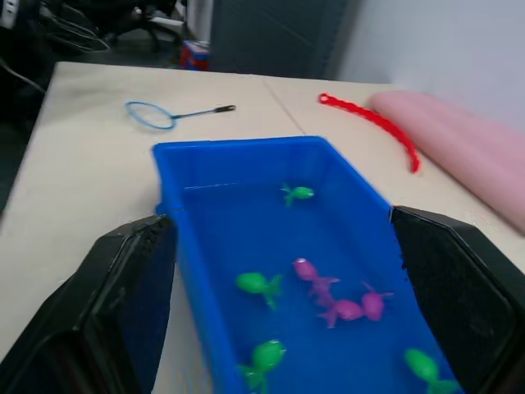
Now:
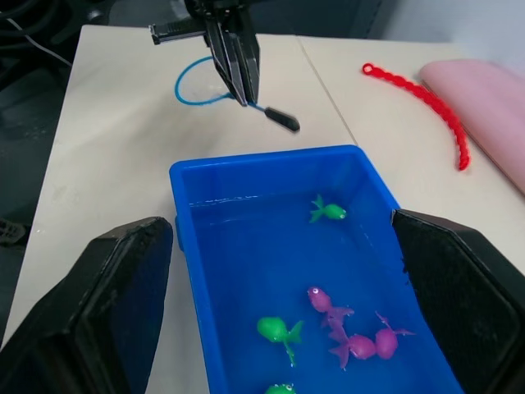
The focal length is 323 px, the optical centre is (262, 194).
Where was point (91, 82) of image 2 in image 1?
[64, 102]
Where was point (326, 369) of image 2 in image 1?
[316, 331]
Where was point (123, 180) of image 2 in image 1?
[97, 180]
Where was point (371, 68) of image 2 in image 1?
[326, 97]
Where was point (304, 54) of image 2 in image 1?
[267, 88]
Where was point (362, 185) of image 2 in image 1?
[331, 170]
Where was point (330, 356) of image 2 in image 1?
[319, 319]
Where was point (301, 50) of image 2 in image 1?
[264, 85]
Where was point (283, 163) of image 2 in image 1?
[257, 150]
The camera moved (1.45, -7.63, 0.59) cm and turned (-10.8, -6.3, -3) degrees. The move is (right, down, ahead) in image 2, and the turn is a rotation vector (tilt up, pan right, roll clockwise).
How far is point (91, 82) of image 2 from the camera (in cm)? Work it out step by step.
In image 1: (64, 102)
Lens distortion: small
Without the rotation = (64, 102) rotated by (10.8, 6.3, 3) degrees = (104, 30)
Disparity in y = 30 − 82 = -52 px
Pixels from centre = 30 − 194 = -164 px
Depth = (focal length × move down − pixels from centre × move ahead) ÷ disparity = (323 × (-7.63) − (-164) × 0.59) ÷ (-52) = (-2464.49 − (-96.76)) ÷ (-52) = -2367.73 ÷ (-52) = 45.5 cm
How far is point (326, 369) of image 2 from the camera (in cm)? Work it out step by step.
In image 1: (316, 331)
Lens distortion: small
Without the rotation = (316, 331) rotated by (10.8, 6.3, 3) degrees = (343, 269)
Disparity in y = 269 − 369 = -100 px
Pixels from centre = 269 − 194 = 75 px
Depth = (focal length × move down − pixels from centre × move ahead) ÷ disparity = (323 × (-7.63) − 75 × 0.59) ÷ (-100) = (-2464.49 − 44.25) ÷ (-100) = -2508.74 ÷ (-100) = 25.1 cm
